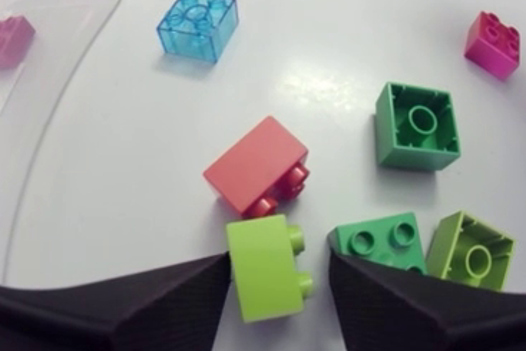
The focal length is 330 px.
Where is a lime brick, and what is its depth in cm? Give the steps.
Location: (268, 271)
Opposite edges: (260, 218), (279, 316)
Span in the image = √((279 − 260)² + (316 − 218)²) = 100 px
Physical span ≈ 3.1 cm
Distance = focal length × physical span / span in the image = 330 × 3.1 / 100 = 10.2 cm
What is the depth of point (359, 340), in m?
0.08
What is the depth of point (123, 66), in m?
0.15
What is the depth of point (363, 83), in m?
0.15
